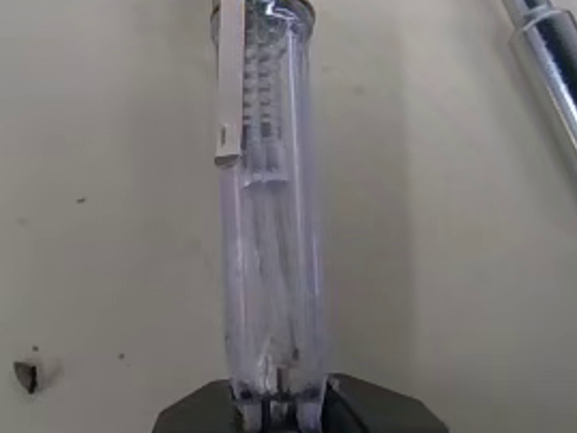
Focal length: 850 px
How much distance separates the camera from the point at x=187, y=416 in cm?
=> Roughly 8.6 cm
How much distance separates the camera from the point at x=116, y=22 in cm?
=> Roughly 11.4 cm
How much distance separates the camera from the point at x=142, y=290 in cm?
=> Roughly 10.1 cm
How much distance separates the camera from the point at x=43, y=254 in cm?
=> Roughly 10.2 cm
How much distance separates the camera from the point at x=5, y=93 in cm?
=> Roughly 10.8 cm
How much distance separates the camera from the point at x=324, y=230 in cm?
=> Roughly 10.7 cm
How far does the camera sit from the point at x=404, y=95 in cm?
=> Roughly 11.6 cm
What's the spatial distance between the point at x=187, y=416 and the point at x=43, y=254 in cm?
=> Roughly 3.0 cm
